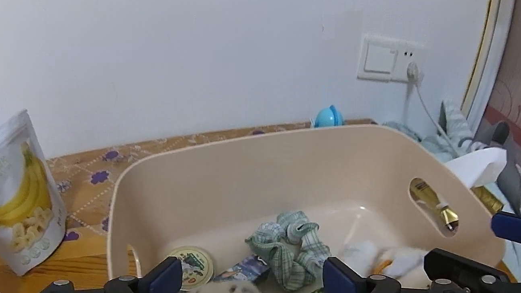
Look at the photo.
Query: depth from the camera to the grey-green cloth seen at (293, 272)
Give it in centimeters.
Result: 27.5 cm
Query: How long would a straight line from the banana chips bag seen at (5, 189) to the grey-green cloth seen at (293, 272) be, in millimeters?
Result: 306 mm
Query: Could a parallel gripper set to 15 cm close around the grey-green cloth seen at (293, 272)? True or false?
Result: true
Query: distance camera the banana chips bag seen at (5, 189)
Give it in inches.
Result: 9.1 in
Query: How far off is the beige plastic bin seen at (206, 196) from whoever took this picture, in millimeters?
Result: 291 mm
